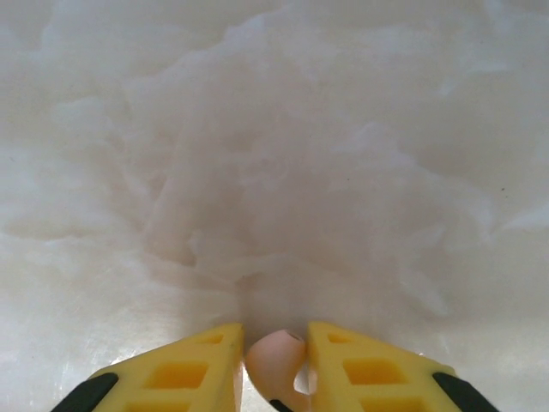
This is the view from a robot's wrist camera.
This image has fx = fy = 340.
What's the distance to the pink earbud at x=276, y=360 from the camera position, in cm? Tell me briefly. About 8.7 centimeters.
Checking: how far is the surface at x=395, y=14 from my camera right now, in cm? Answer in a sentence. I'd say 7.9 centimeters.
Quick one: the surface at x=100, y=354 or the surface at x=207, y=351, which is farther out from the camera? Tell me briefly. Looks like the surface at x=100, y=354.
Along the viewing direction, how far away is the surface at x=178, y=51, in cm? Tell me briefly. About 8.1 centimeters from the camera.
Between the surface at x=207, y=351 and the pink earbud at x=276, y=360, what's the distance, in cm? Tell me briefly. Somewhere around 2.2 centimeters.
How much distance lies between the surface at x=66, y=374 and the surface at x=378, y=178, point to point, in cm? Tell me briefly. Around 10.2 centimeters, point to point.
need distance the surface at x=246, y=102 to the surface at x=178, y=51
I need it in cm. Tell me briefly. 2.0 centimeters or so.
